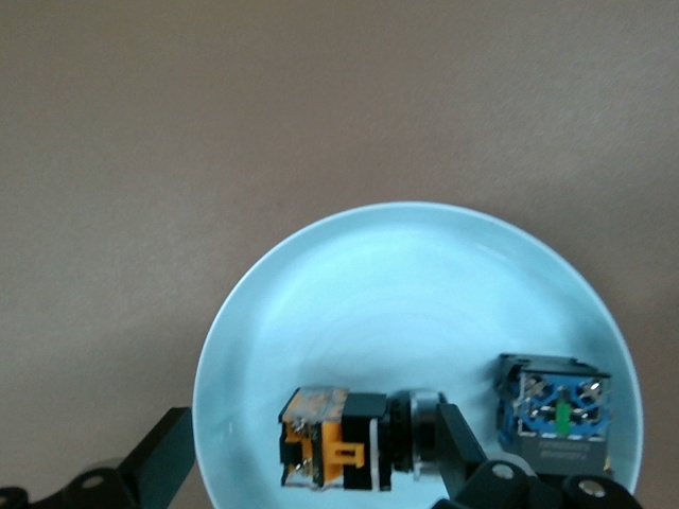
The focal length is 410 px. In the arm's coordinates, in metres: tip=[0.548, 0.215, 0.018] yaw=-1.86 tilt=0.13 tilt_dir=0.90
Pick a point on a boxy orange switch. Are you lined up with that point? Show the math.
Boxy orange switch: pixel (331, 455)
Going straight down, the gripper lands at: (317, 414)
Gap right in the picture: about 0.007 m
Gap up in the picture: about -0.013 m
Picture right, in the arm's axes = (cos(yaw), sin(yaw)) = (cos(-1.86), sin(-1.86)) = (-0.285, -0.958)
Picture up, in the arm's axes = (-sin(yaw), cos(yaw)) = (0.958, -0.285)
Move = gap right * picture right + gap up * picture up = 0.007 * (-0.285, -0.958) + (-0.013) * (0.958, -0.285) = (-0.014, -0.003) m
New position = tip + move = (0.548, 0.215) + (-0.014, -0.003) = (0.534, 0.212) m
Length of the move = sqrt((-0.014)^2 + (-0.003)^2) = 0.014 m
Lined up (within 0.02 m)? 0.014 < 0.02, so yes
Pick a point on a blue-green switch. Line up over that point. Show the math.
Blue-green switch: pixel (561, 417)
Going straight down, the gripper lands at: (317, 414)
Gap right in the picture: about 0.094 m
Gap up in the picture: about 0.001 m
Picture right, in the arm's axes = (cos(yaw), sin(yaw)) = (cos(-1.86), sin(-1.86)) = (-0.285, -0.958)
Picture up, in the arm's axes = (-sin(yaw), cos(yaw)) = (0.958, -0.285)
Move = gap right * picture right + gap up * picture up = 0.094 * (-0.285, -0.958) + 0.001 * (0.958, -0.285) = (-0.026, -0.090) m
New position = tip + move = (0.548, 0.215) + (-0.026, -0.090) = (0.522, 0.125) m
Length of the move = sqrt((-0.026)^2 + (-0.090)^2) = 0.094 m
Lined up already (within 0.02 m)? 0.094 >= 0.02, so no
